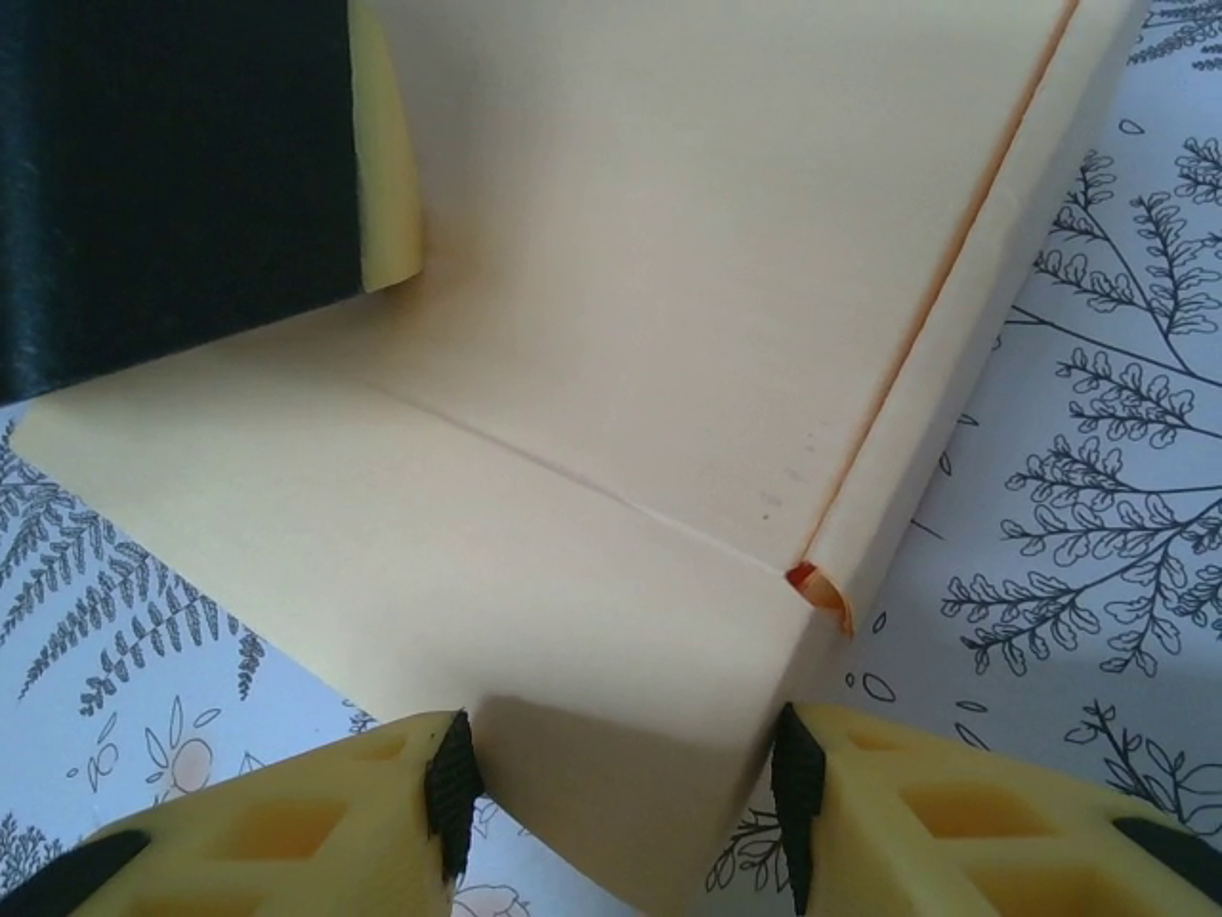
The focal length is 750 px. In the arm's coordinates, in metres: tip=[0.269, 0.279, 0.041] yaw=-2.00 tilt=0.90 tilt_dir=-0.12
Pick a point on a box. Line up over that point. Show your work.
Box: at (631, 726)
Going straight down, the gripper lands at: (626, 742)
Offset right in the picture ≈ 0.003 m
Offset up in the picture ≈ 0.001 m
Picture right, in the arm's axes = (cos(yaw), sin(yaw)) = (cos(-2.00), sin(-2.00)) = (-0.416, -0.909)
Picture up, in the arm's axes = (-sin(yaw), cos(yaw)) = (0.909, -0.416)
Move = offset right × picture right + offset up × picture up = 0.003 × (-0.416, -0.909) + 0.001 × (0.909, -0.416) = (0.000, -0.003) m
Goal = tip + move = (0.269, 0.279) + (0.000, -0.003) = (0.269, 0.276) m
Length of the move = √(0.000² + (-0.003)²) = 0.003 m
Lined up to begin with (within 0.02 m)? 0.003 < 0.02, so yes
